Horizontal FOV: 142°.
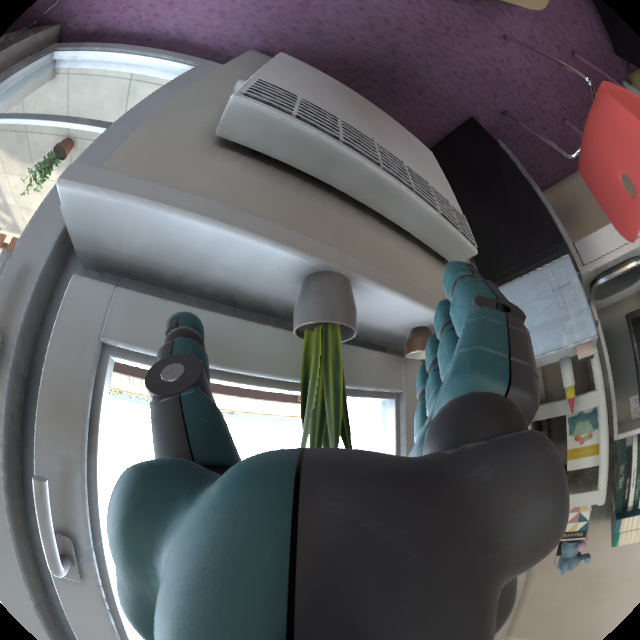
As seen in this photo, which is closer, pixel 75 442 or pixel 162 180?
pixel 75 442

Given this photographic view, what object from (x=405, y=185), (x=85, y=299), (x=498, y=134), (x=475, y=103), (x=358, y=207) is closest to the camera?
(x=85, y=299)

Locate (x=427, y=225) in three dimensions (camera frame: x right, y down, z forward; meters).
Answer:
(0.214, -0.188, 0.457)

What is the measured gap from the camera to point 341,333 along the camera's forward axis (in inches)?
12.37

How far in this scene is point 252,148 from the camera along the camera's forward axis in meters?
0.317

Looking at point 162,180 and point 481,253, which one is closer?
point 162,180

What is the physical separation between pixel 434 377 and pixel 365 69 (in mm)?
1115

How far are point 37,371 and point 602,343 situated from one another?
1.513 m

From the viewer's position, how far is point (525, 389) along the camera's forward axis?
46mm

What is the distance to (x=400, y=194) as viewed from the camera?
1.292 ft

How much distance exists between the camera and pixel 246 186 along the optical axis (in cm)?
31.7

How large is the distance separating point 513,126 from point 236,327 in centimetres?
142.1

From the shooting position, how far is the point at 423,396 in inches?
6.39

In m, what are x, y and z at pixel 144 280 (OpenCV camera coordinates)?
(-0.256, -0.058, 0.312)

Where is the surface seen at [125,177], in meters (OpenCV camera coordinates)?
(-0.194, -0.142, 0.177)

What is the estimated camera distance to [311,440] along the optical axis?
0.230m

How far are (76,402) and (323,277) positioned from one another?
12.88 inches

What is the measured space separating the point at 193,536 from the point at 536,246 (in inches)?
32.71

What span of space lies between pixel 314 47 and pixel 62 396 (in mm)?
1179

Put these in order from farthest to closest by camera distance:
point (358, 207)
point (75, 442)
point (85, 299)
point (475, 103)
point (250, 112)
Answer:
point (475, 103) > point (358, 207) > point (250, 112) > point (85, 299) > point (75, 442)

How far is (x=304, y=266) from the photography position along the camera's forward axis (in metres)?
0.289

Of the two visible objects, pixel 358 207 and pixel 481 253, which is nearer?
pixel 358 207

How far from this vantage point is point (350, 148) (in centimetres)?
32.8
